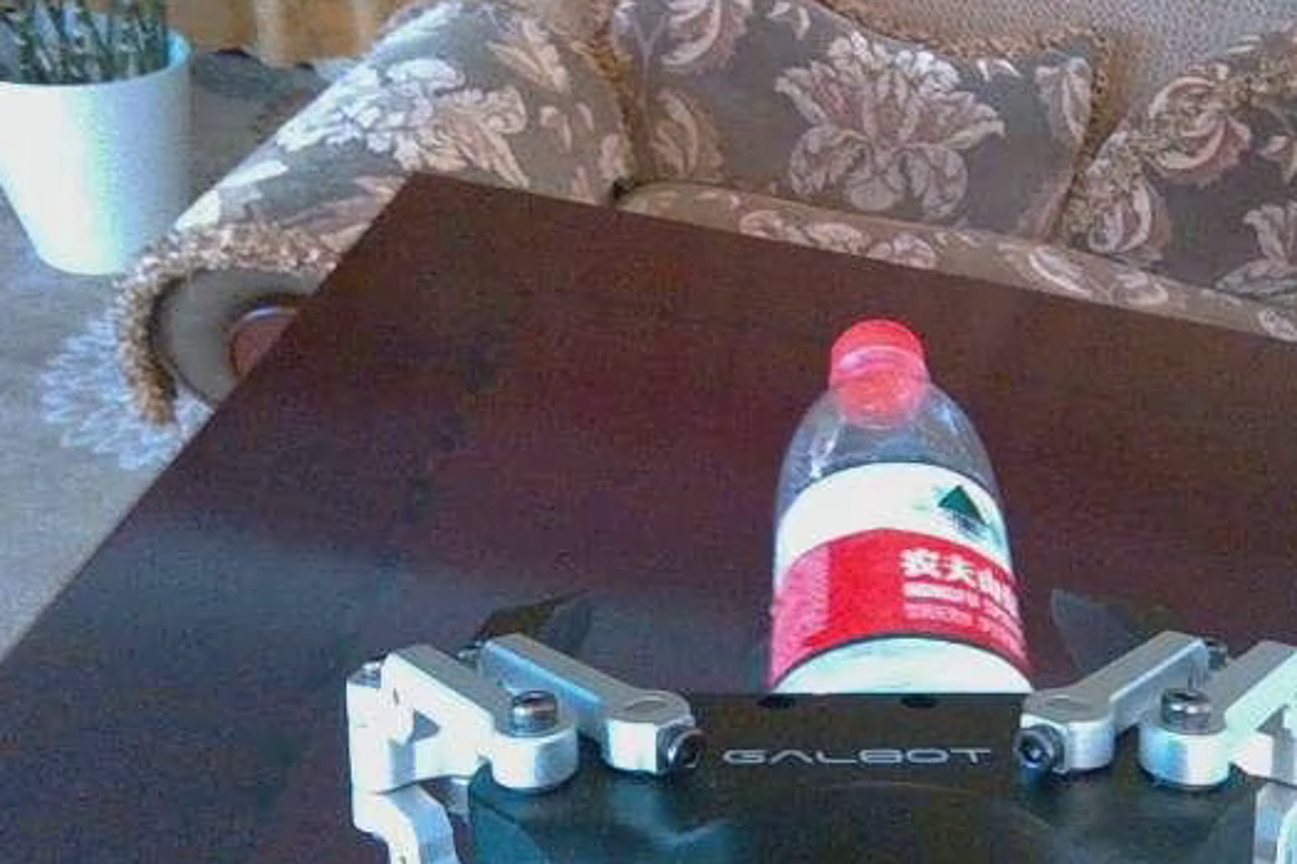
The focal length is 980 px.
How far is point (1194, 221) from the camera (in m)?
1.33
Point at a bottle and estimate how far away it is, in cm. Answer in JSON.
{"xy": [889, 523], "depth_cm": 24.1}
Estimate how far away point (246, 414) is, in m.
0.32
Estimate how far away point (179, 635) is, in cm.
25.4
